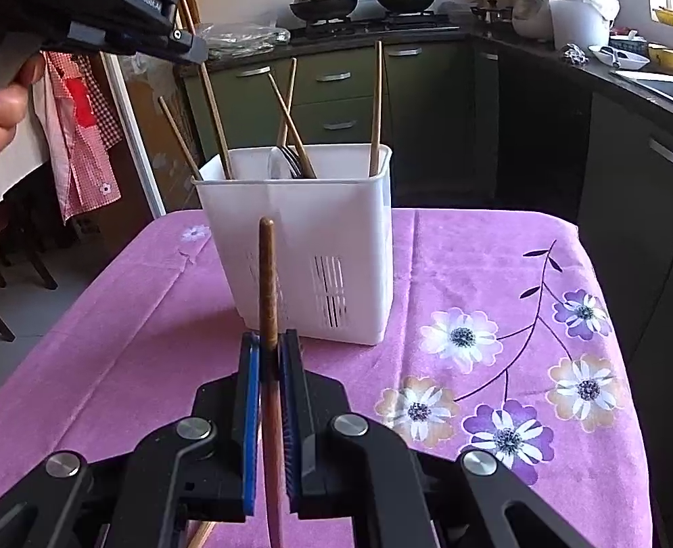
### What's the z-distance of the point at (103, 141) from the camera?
approximately 116.4cm

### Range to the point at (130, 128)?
approximately 115.5cm

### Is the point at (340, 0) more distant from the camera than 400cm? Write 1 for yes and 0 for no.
0

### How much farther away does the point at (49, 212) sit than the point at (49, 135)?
approximately 89.3cm

